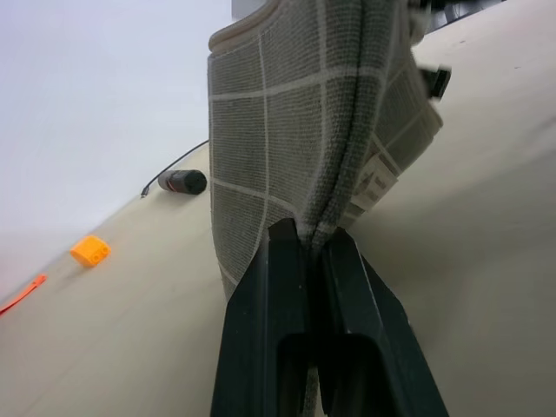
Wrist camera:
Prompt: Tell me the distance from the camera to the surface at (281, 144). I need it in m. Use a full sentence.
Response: Along the camera's viewing axis, the surface at (281, 144) is 0.119 m out.

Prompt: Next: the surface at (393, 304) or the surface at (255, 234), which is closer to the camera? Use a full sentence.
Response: When the surface at (393, 304) and the surface at (255, 234) are compared by distance to the camera, the closer is the surface at (393, 304).

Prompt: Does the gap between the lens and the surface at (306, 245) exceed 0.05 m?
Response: Yes.

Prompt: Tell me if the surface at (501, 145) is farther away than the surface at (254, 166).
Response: Yes.

